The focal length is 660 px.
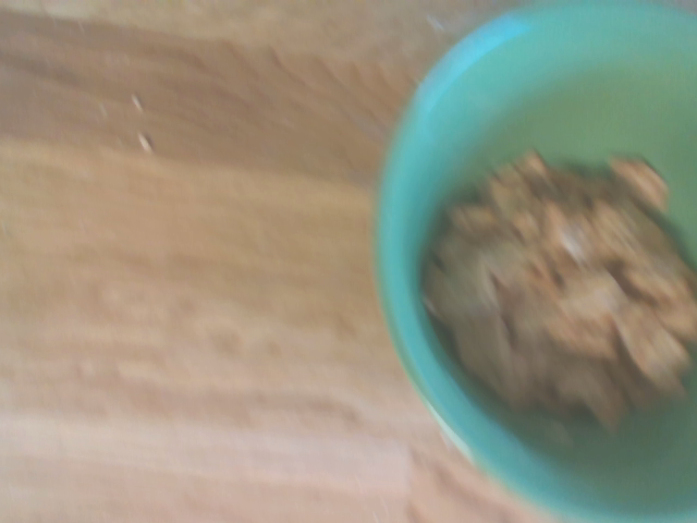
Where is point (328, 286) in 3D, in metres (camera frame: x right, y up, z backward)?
(-0.009, -0.011, -0.254)

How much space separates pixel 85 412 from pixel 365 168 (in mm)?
137

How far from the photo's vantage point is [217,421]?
0.244 meters

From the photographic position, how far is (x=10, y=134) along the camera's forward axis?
0.805ft

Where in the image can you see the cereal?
(577, 282)

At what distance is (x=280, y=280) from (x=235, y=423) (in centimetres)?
5.5

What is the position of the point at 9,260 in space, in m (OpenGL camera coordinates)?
(-0.123, -0.002, -0.241)

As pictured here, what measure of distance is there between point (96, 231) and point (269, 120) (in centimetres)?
7.7

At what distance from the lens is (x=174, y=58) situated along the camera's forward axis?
0.255 metres

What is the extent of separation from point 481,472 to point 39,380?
16.5 cm

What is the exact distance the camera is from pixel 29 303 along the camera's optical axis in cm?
24.1

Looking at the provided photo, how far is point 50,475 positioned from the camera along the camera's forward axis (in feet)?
0.774

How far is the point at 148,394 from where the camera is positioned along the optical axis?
24.2 cm

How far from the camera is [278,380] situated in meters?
0.248

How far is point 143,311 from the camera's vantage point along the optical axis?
0.245 m
